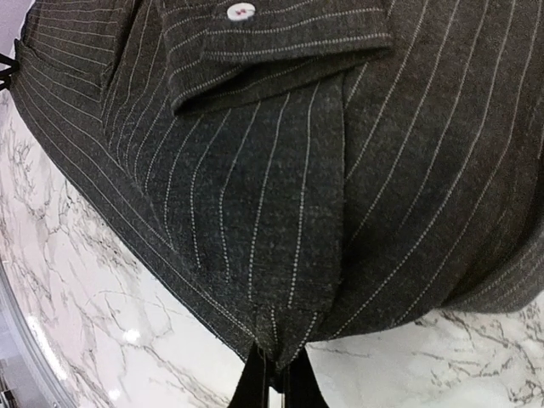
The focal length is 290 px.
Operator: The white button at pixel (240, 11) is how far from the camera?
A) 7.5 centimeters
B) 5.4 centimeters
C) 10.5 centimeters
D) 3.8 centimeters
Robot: C
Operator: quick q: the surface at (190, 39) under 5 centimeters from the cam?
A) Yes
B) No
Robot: B
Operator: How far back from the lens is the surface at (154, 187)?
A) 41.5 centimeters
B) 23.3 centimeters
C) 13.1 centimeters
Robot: C
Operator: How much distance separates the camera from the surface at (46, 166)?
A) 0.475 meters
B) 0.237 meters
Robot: B
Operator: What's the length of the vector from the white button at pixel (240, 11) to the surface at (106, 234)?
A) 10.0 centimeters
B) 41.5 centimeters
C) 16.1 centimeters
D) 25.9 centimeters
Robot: C
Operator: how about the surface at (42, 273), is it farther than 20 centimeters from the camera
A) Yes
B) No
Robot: A
